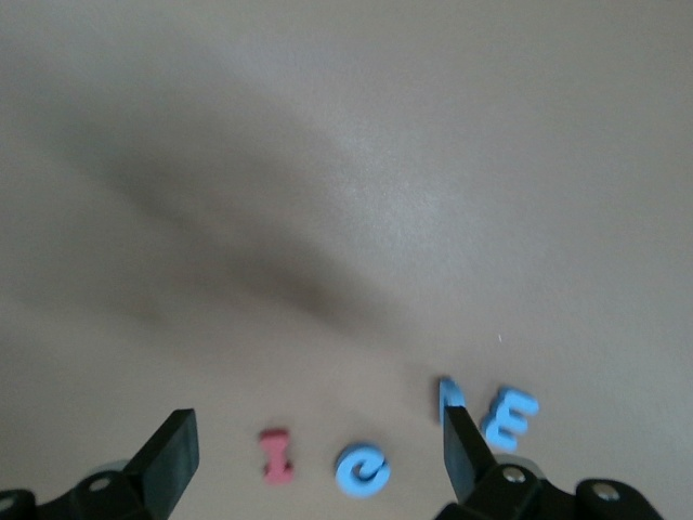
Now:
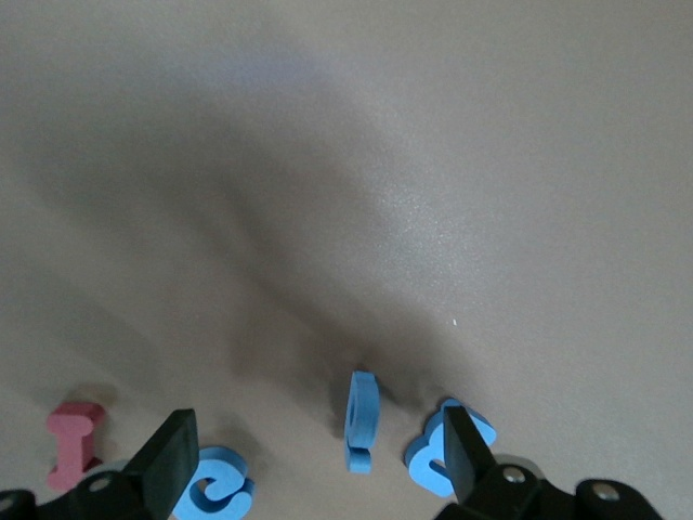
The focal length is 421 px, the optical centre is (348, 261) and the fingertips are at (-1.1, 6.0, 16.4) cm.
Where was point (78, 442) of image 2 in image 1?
[279, 453]
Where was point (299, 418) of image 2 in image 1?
[410, 415]
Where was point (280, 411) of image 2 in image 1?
[399, 412]
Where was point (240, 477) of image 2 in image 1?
[380, 458]
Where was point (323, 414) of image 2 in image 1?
[425, 410]
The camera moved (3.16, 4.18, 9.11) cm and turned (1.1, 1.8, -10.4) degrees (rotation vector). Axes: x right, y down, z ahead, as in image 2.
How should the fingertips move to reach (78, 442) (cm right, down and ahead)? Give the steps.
Match in image 1: (279, 453)
Lens distortion: small
Without the rotation = (279, 453) rotated by (-1.1, -1.8, 10.4) degrees = (230, 447)
Disparity in x = 230 - 78 = 152 px
Pixels from centre = 230 - 348 = -118 px
Depth = (focal length * move right - pixels from centre * move ahead) / disparity = (421 * 3.16 - (-118) * 9.11) / 152 = (1330.36 - (-1074.98)) / 152 = 2405.34 / 152 = 15.8 cm
Right of the camera ≈ -10.3 cm
Down from the camera ≈ 6.9 cm
From the fingertips = (right, down, depth) - fingertips = (-10.3, 6.9, 15.8) - (-1.1, 6.0, 16.4) = (-9.2, 0.9, -0.6) cm
Between the fingers? no
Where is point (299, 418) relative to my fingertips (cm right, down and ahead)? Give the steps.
Match in image 1: (410, 415)
Lens distortion: small
Without the rotation = (410, 415) rotated by (-1.1, -1.8, 10.4) degrees = (367, 431)
Disparity in x = 367 - 299 = 68 px
Pixels from centre = 367 - 348 = 19 px
Depth = (focal length * move right - pixels from centre * move ahead) / disparity = (421 * 3.16 - 19 * 9.11) / 68 = (1330.36 - 173.09) / 68 = 1157.27 / 68 = 17.0 cm
Right of the camera = (x - centre x) * depth / focal length = (299 - 348) * 17.0 / 421 = -2.0 cm
Down from the camera = (y - centre y) * depth / focal length = (418 - 261) * 17.0 / 421 = 6.3 cm
From the fingertips = (right, down, depth) - fingertips = (-2.0, 6.3, 17.0) - (-1.1, 6.0, 16.4) = (-0.9, 0.3, 0.6) cm
Between the fingers? maybe
